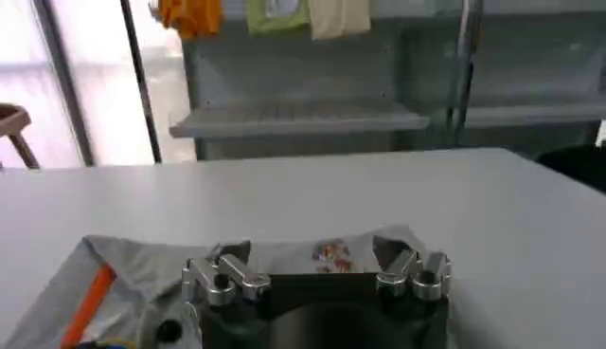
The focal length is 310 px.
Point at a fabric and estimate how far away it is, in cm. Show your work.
Location: (263, 23)
Edge pixels: (247, 17), (309, 17)
Apparent size = 309 − 247 = 62 px
Actual size ≈ 18.7 cm
Depth = focal length × actual size / apparent size = 310 × 18.7 / 62 = 93.5 cm
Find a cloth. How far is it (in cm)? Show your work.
Location: (339, 17)
Edge pixels: (310, 20), (370, 15)
Apparent size = √((370 − 310)² + (20 − 15)²) = 60 px
Actual size ≈ 18.6 cm
Depth = focal length × actual size / apparent size = 310 × 18.6 / 60 = 96.1 cm
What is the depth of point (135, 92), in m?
1.603
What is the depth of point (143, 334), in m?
0.218
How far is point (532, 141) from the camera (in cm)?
153.2
